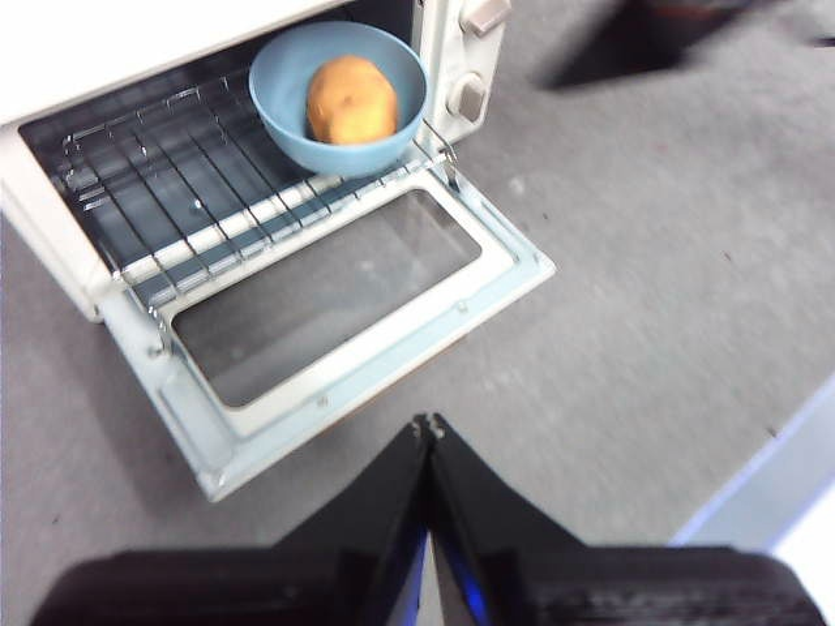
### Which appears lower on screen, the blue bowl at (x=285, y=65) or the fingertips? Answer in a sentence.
In the camera image, the fingertips appear lower than the blue bowl at (x=285, y=65).

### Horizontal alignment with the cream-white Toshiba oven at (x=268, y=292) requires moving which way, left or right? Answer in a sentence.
From the hand's current position, the cream-white Toshiba oven at (x=268, y=292) is to the left.

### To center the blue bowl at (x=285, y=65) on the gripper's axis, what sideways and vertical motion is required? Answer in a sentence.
The sideways and vertical offset from the gripper's axis to the blue bowl at (x=285, y=65) is 10.1 cm left and 8.8 cm up.

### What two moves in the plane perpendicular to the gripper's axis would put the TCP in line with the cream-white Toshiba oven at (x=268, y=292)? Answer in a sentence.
In the tool frame, pointing the fingers straight at the cream-white Toshiba oven at (x=268, y=292) calls for a shift of 12.9 cm left and 8.0 cm down.

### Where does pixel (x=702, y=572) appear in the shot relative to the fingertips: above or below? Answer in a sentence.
Pixel (x=702, y=572) appears below the fingertips in the shot.

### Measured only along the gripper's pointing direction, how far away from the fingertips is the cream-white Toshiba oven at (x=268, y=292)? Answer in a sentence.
For the fingertips to be even with the cream-white Toshiba oven at (x=268, y=292), the arm must advance 34.8 cm.

